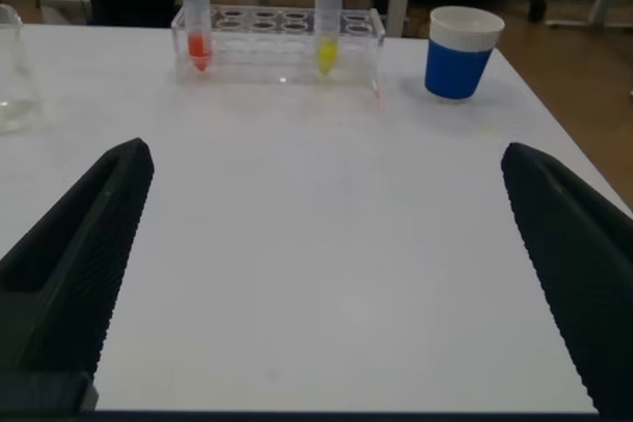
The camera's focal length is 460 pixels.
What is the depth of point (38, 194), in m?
0.392
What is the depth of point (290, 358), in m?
0.283
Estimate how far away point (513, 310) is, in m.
0.314
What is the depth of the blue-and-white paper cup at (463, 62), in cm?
52.6
